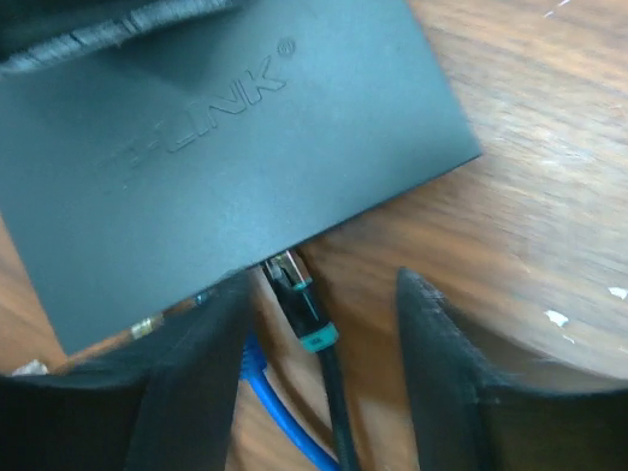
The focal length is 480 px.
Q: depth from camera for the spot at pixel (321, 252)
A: around 0.167 meters
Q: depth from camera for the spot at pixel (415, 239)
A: around 0.157 meters
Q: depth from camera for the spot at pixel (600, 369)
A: around 0.146 meters
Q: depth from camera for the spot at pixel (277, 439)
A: around 0.181 meters
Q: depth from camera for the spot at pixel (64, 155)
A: around 0.162 meters
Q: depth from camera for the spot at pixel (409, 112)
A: around 0.129 meters
